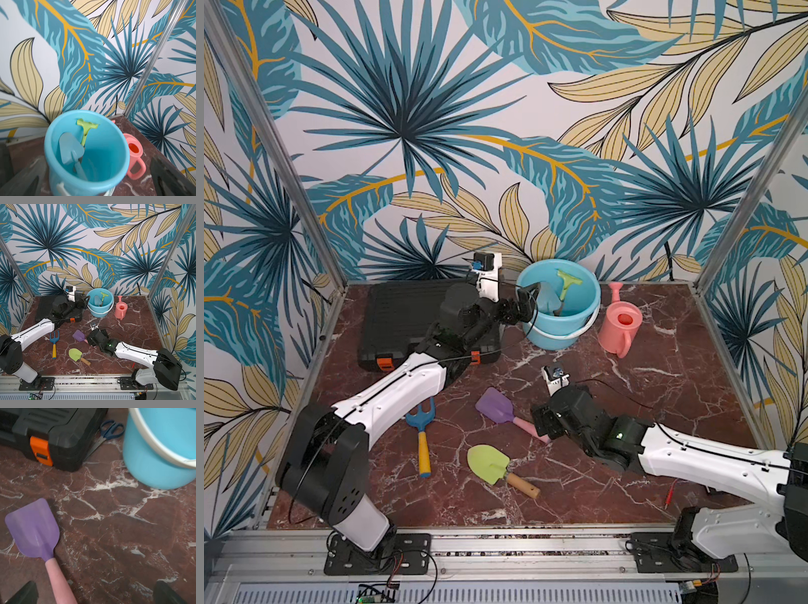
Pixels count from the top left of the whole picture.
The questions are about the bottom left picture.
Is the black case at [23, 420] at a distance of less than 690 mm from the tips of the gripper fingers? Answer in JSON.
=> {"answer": true}
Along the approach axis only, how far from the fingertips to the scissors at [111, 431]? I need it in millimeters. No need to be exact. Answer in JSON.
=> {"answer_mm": 341}
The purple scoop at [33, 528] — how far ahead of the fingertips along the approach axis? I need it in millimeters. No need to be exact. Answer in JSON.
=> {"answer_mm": 135}
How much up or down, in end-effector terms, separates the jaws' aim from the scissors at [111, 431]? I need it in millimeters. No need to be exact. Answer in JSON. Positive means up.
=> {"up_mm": 106}
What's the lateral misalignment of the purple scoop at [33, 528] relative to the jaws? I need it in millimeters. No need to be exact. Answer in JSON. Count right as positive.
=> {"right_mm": -110}
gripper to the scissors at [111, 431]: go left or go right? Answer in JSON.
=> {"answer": "right"}
